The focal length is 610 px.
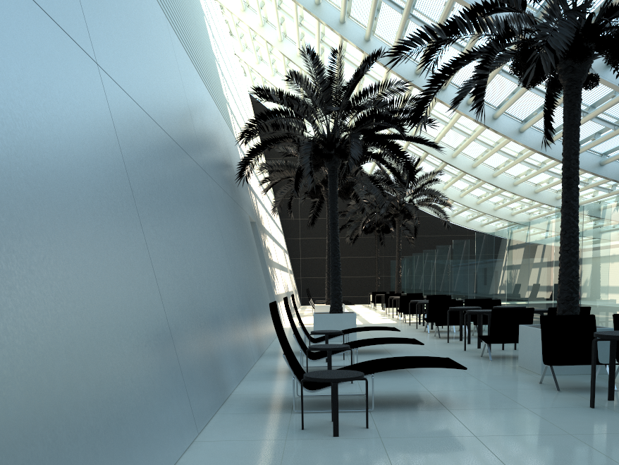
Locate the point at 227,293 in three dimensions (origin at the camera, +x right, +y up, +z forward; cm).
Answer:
(-125, -92, 933)

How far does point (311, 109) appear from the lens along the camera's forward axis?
1543 centimetres

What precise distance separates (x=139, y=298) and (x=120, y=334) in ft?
2.33

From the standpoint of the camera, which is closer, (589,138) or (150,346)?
(150,346)

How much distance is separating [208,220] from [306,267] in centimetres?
3013

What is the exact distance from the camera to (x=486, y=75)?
327 inches

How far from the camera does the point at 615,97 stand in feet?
53.1

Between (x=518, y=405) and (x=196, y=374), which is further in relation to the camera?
(x=518, y=405)

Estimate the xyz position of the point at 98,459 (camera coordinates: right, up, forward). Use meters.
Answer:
(-1.14, -1.20, 3.14)

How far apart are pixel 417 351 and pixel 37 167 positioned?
932 centimetres

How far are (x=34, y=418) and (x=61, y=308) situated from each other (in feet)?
2.57

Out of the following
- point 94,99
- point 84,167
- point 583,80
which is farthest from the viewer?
point 583,80

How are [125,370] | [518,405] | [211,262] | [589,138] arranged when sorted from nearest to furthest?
[125,370]
[518,405]
[211,262]
[589,138]

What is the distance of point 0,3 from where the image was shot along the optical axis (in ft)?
12.6

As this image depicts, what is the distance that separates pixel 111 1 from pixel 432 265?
20.2m

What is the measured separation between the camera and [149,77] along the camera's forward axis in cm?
789

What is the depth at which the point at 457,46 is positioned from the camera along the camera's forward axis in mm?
18200

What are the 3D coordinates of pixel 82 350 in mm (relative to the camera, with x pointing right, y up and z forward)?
(-1273, -652, 3401)

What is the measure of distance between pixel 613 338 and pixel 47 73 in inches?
213

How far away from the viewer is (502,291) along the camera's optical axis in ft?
52.9

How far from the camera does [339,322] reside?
1412 cm

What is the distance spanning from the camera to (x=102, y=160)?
490 centimetres

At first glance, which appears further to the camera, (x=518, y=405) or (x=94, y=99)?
(x=518, y=405)
